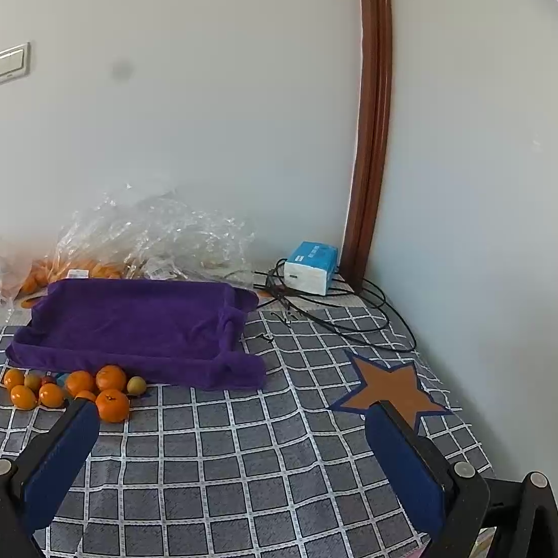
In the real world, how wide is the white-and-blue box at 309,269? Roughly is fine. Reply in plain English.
Roughly 95mm.

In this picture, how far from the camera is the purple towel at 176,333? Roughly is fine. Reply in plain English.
481mm.

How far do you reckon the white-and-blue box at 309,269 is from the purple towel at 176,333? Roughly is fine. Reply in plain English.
Somewhere around 281mm.

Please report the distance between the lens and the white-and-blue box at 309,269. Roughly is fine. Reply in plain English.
About 587mm.

